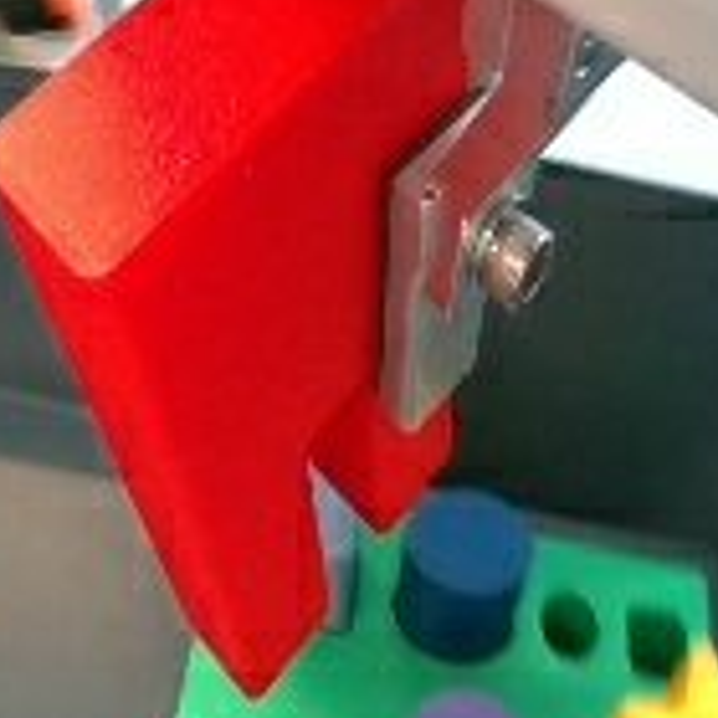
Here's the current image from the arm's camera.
the spot at column 489, row 433 camera distance: 436 millimeters
the spot at column 407, row 202 depth (from camera): 118 millimeters
nearest pick (the spot at column 58, row 546, the spot at column 392, row 38): the spot at column 392, row 38
the spot at column 382, row 58 vs the spot at column 643, row 392 nearer camera: the spot at column 382, row 58
the spot at column 710, row 423 z distance from camera: 405 millimeters
the spot at column 58, row 546 ↔ the spot at column 382, row 58 distance: 373 millimeters
real distance the spot at column 489, row 433 to the spot at column 710, row 423: 109 millimeters
